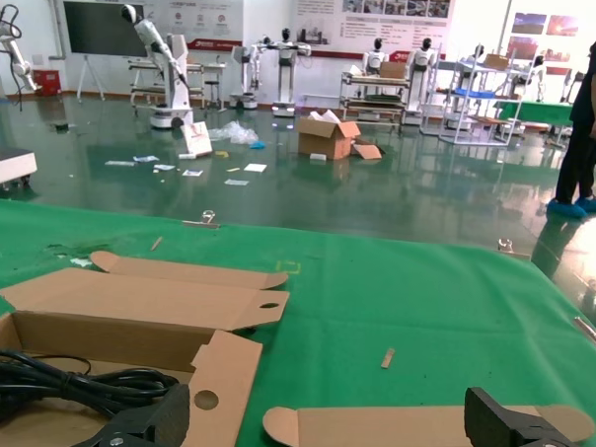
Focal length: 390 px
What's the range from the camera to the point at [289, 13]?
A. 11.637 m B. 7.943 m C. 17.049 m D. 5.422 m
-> D.
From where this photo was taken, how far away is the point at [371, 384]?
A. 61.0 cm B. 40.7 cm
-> B.
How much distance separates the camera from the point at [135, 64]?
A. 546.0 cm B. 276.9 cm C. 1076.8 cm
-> A.
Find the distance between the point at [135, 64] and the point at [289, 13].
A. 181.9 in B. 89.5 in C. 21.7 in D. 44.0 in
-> B.
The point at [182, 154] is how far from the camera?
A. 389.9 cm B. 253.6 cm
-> A.
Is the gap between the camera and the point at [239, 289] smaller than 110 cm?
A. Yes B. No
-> A.
